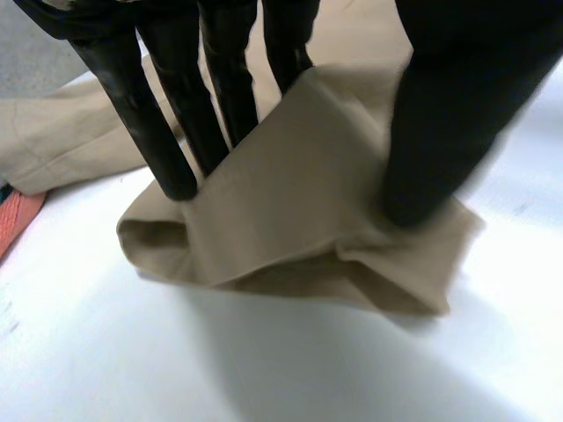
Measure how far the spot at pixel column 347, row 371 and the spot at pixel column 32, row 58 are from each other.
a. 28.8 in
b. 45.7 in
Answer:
a
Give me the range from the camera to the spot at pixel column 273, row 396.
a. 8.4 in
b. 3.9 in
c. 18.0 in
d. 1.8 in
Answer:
a
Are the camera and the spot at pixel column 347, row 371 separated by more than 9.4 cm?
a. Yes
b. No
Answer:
a
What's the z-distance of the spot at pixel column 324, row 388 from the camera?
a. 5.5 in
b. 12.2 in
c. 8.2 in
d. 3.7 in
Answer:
c
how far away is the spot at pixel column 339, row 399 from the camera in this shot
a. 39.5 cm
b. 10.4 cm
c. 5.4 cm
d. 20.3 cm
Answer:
d
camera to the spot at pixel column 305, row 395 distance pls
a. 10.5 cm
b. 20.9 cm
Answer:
b
